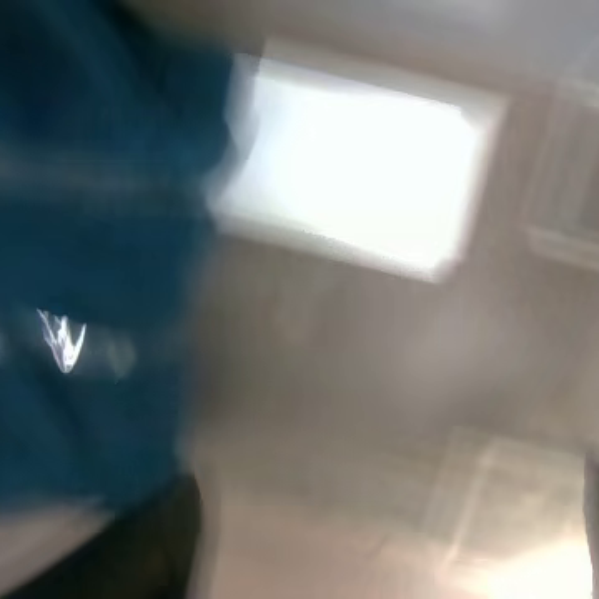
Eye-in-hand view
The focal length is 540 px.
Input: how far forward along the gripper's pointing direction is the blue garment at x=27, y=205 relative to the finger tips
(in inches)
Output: Looks like 4.6 in.
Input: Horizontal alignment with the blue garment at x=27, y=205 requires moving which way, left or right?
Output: Left, that's it.
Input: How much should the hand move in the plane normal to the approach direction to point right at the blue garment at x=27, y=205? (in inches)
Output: Move the gripper 5.0 in left and 0.8 in up.
